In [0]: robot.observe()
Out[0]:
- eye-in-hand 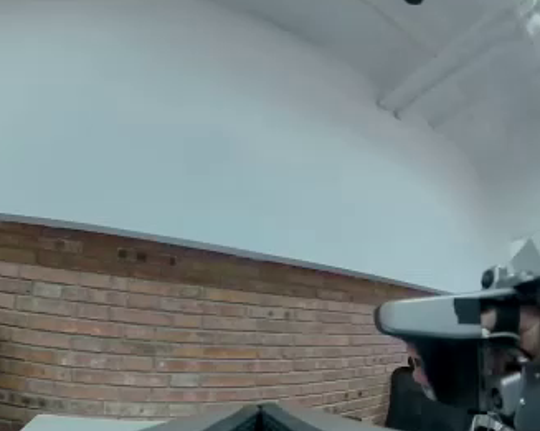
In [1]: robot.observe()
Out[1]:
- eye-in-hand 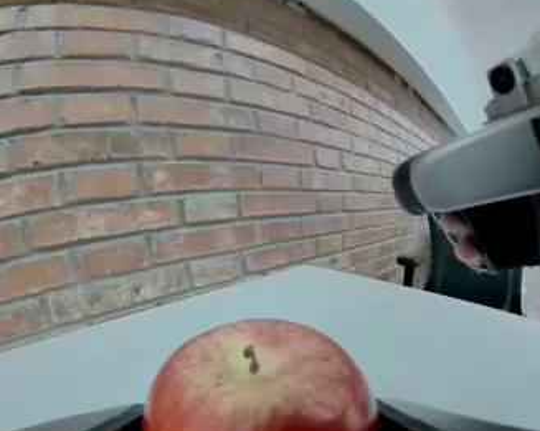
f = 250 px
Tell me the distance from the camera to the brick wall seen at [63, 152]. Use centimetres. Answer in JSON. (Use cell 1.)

{"estimate_cm": 31.2}

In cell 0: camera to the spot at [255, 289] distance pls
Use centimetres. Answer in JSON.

{"estimate_cm": 103.4}

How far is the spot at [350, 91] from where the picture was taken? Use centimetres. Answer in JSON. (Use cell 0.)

{"estimate_cm": 175.6}

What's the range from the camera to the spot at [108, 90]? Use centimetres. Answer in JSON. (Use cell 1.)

{"estimate_cm": 35.4}

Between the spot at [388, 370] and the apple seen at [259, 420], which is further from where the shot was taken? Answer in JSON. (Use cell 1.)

{"estimate": "spot at [388, 370]"}

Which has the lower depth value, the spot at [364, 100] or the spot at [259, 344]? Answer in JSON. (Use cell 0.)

{"estimate": "spot at [259, 344]"}

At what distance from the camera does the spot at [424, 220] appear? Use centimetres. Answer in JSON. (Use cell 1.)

{"estimate_cm": 129.6}

